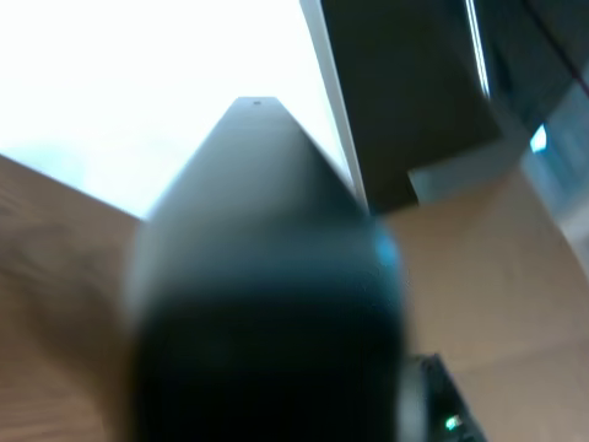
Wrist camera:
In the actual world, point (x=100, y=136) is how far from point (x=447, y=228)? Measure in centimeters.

87.3 centimeters

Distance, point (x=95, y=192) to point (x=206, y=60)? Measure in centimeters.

27.4 centimeters

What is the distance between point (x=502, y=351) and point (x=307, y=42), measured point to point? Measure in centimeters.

84.4 centimeters

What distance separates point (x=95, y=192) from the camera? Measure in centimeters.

55.0 centimeters

